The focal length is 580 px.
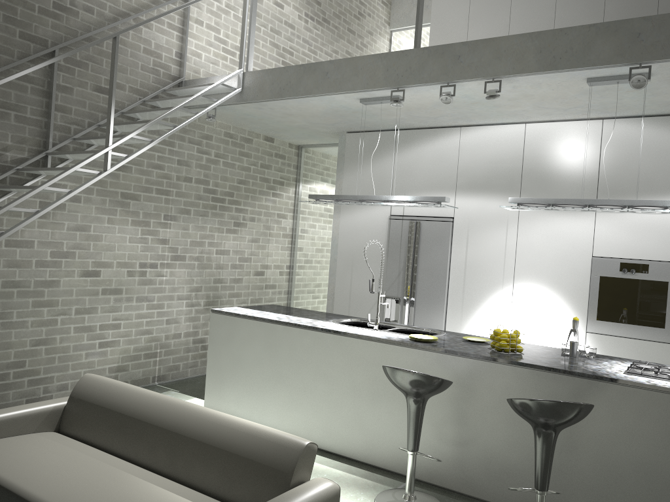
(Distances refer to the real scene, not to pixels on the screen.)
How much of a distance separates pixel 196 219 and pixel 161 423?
3.72m

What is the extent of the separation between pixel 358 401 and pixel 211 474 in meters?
1.76

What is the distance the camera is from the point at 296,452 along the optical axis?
8.95ft

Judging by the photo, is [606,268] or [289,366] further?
[606,268]

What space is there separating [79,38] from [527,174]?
14.3ft

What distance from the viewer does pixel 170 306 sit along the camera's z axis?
6.37 meters

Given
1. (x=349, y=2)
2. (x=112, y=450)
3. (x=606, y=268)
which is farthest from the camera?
(x=349, y=2)

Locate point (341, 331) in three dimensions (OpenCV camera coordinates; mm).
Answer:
(54, 635, 4558)

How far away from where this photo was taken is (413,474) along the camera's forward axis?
371 cm

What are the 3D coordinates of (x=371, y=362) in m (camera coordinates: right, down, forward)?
(0.28, 0.85, 4.40)

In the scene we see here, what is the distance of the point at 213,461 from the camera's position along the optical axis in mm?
2907

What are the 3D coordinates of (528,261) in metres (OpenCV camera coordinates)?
(1.89, 0.10, 5.65)

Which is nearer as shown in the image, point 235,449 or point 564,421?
point 235,449

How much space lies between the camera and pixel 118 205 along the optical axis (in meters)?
5.74

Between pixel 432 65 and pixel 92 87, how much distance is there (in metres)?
3.14

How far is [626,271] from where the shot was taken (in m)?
5.14

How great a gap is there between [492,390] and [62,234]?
3.95 metres

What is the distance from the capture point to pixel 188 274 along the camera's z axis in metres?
6.55

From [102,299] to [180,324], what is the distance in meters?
1.07

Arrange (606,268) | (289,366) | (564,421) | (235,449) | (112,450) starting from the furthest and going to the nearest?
(606,268), (289,366), (112,450), (564,421), (235,449)

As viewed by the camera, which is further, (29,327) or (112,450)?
(29,327)

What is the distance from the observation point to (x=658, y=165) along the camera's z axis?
16.6 feet

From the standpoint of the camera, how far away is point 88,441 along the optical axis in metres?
3.43
